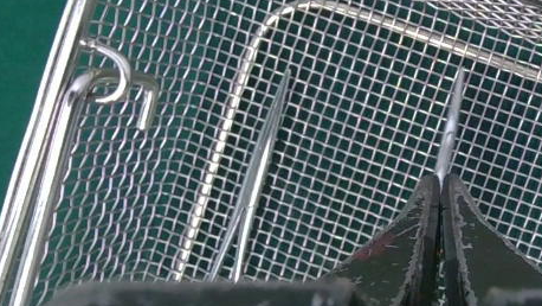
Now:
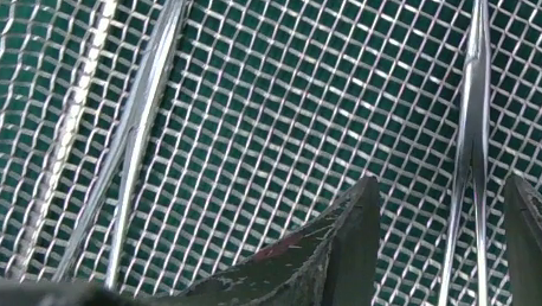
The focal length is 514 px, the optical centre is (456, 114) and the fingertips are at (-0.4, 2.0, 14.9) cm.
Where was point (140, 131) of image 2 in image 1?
[249, 210]
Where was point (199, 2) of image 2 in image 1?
[289, 114]
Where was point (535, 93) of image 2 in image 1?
[539, 156]
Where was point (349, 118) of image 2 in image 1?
[401, 187]
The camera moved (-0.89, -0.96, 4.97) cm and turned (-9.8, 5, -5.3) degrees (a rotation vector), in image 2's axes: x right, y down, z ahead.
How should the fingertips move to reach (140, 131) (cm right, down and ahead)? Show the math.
In image 1: (249, 210)
Lens distortion: small
With the camera's turn undone = (249, 210) rotated by (9.8, -5, 5.3) degrees = (194, 101)
Disparity in x = 194 - 140 = 54 px
Pixels from centre = 194 - 456 = -262 px
Depth = (focal length * move right - pixels from centre * move ahead) / disparity = (514 * (-0.89) - (-262) * 4.97) / 54 = (-457.46 - (-1302.14)) / 54 = 844.68 / 54 = 15.6 cm
Right of the camera = (x - centre x) * depth / focal length = (140 - 456) * 15.6 / 514 = -9.6 cm
Down from the camera = (y - centre y) * depth / focal length = (131 - 114) * 15.6 / 514 = 0.5 cm
Offset = (right, down, depth) - fingertips = (-9.6, 0.5, 15.6) - (-0.4, 2.0, 14.9) = (-9.2, -1.5, 0.7) cm
Is that point where the fingertips would close? no
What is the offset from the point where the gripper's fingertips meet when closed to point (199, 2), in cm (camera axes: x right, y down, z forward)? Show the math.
In image 1: (289, 114)
Lens distortion: small
With the camera's turn undone = (289, 114) rotated by (9.8, -5, 5.3) degrees = (239, 5)
Disparity in x = 239 - 199 = 40 px
Pixels from centre = 239 - 456 = -217 px
Depth = (focal length * move right - pixels from centre * move ahead) / disparity = (514 * (-0.89) - (-217) * 4.97) / 40 = (-457.46 - (-1078.49)) / 40 = 621.03 / 40 = 15.5 cm
Right of the camera = (x - centre x) * depth / focal length = (199 - 456) * 15.5 / 514 = -7.8 cm
Down from the camera = (y - centre y) * depth / focal length = (2 - 114) * 15.5 / 514 = -3.4 cm
Offset = (right, down, depth) - fingertips = (-7.8, -3.4, 15.5) - (-0.4, 2.0, 14.9) = (-7.4, -5.4, 0.6) cm
Is that point where the fingertips would close? no
